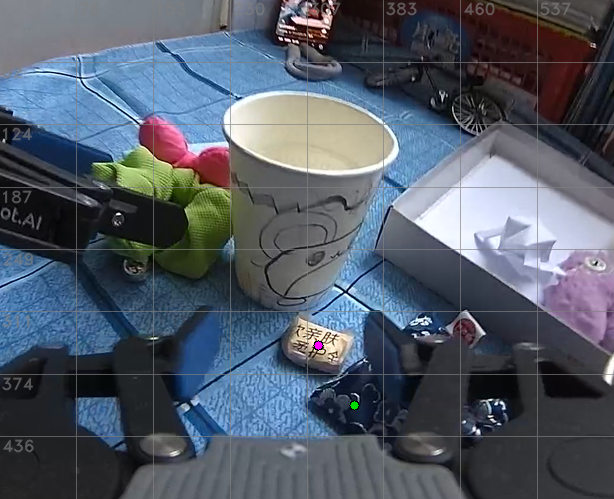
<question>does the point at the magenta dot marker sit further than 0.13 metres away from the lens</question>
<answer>yes</answer>
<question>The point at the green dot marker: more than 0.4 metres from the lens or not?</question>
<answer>no</answer>
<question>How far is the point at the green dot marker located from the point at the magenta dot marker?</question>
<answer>0.034 metres</answer>
